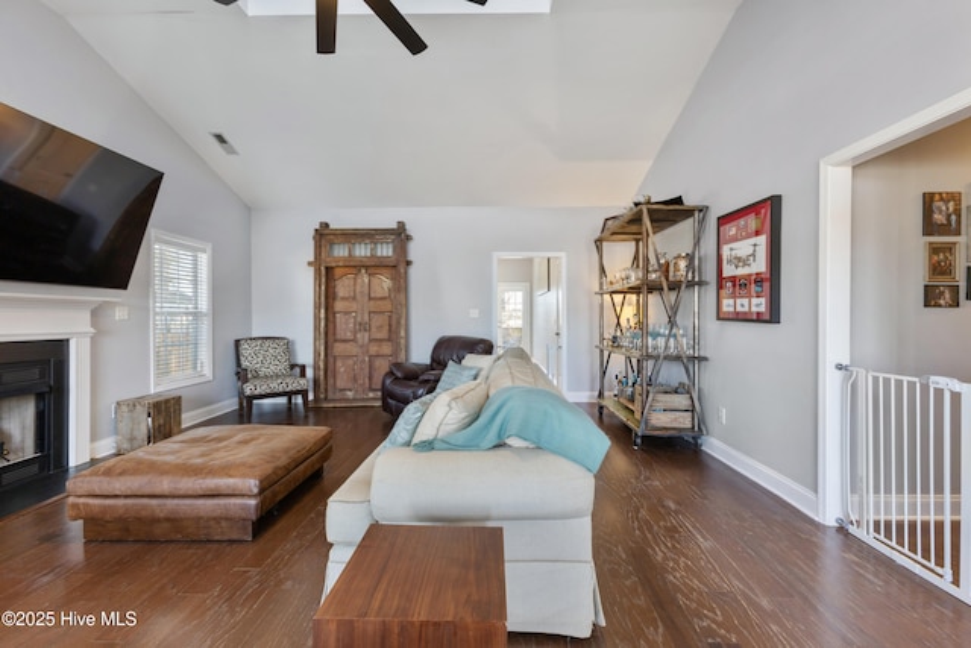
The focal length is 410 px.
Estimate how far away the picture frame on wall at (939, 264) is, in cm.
235.7
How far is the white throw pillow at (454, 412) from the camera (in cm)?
163.3
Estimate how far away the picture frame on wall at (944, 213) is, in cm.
234.8
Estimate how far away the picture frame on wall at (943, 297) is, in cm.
236.9
